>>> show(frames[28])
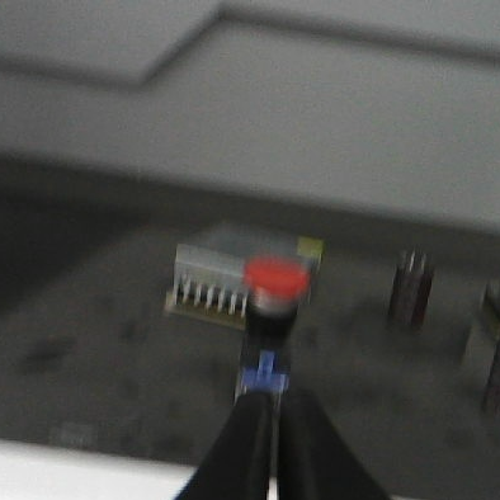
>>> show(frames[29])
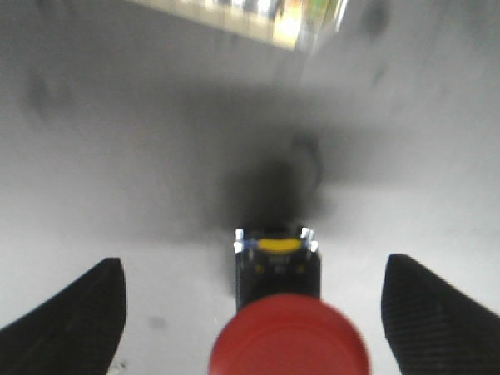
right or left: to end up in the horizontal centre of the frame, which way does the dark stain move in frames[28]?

Right.

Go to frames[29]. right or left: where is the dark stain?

Right.

